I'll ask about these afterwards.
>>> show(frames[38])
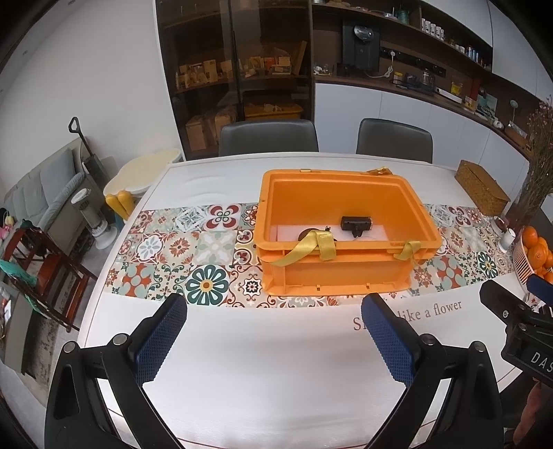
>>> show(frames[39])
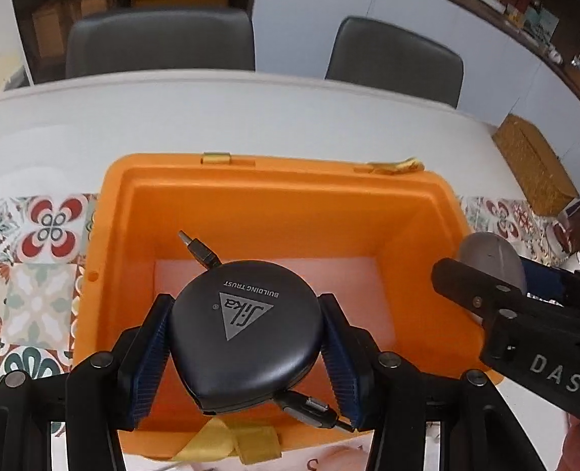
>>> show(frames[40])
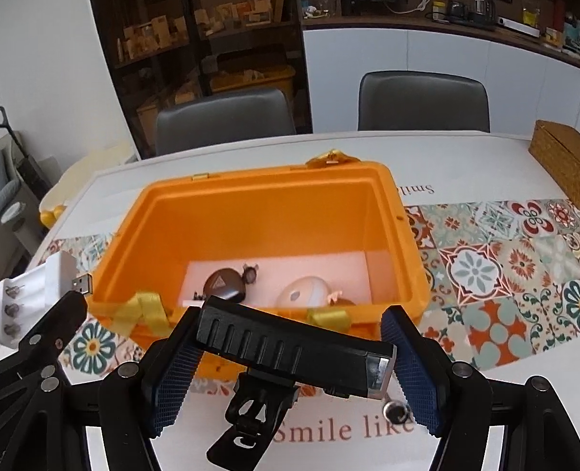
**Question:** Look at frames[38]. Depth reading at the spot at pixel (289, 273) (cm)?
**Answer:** around 33.6 cm

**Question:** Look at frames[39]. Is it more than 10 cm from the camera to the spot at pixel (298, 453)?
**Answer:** yes

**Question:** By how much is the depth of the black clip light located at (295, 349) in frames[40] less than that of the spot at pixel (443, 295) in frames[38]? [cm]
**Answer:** 24.6 cm

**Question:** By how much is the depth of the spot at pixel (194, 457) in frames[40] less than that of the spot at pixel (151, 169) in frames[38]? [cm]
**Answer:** 107.4 cm

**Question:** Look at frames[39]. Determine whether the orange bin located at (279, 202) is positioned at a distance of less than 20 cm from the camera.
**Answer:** no

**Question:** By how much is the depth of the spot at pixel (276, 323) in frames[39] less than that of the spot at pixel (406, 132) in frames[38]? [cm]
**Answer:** 60.2 cm

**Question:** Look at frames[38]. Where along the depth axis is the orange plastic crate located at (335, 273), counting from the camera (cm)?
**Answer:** around 33.5 cm

